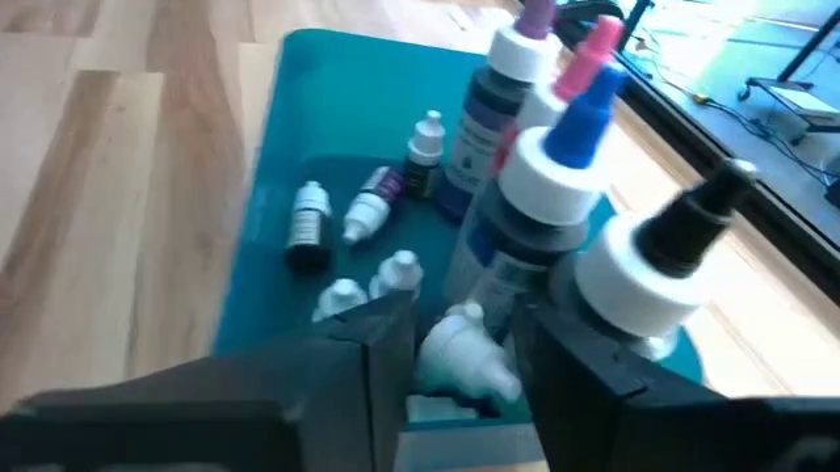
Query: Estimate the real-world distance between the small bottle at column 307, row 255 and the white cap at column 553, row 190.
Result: 11.1 centimeters.
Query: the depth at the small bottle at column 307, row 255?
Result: 18.0 centimeters.
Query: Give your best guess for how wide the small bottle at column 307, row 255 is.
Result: 1.7 centimeters.
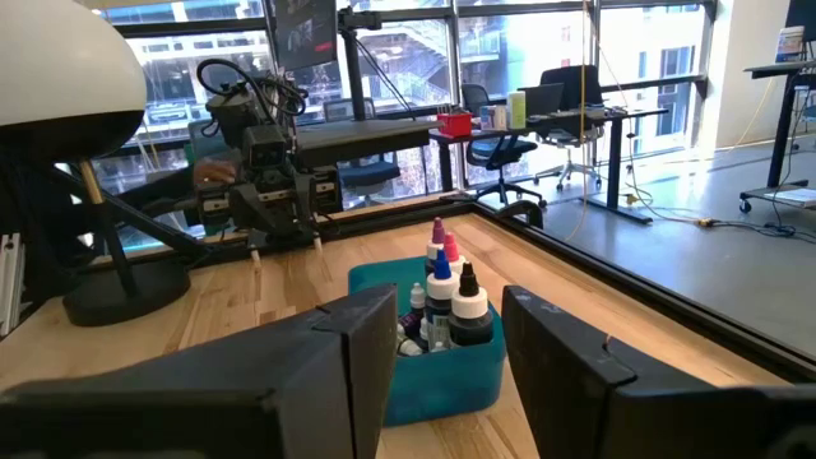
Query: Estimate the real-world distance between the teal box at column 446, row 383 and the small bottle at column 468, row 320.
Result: 5.0 centimeters.
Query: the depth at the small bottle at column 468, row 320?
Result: 31.2 centimeters.
